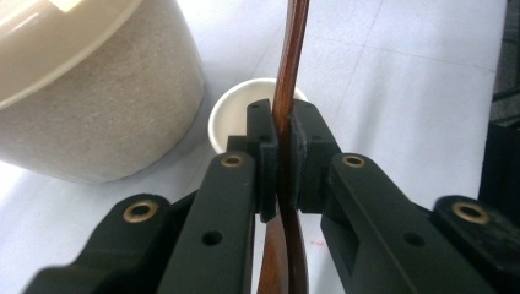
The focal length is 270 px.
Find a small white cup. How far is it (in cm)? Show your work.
Pixel: (226, 125)
Edge pixels: (210, 139), (268, 78)
Span in pixels = sqrt((268 - 210)^2 + (139 - 78)^2) = 84 px
Actual span: about 5.4 cm
Distance = focal length * actual span / span in pixels = 270 * 5.4 / 84 = 17.4 cm
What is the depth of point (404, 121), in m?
0.216
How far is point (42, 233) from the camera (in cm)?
22.8
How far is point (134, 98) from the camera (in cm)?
16.3
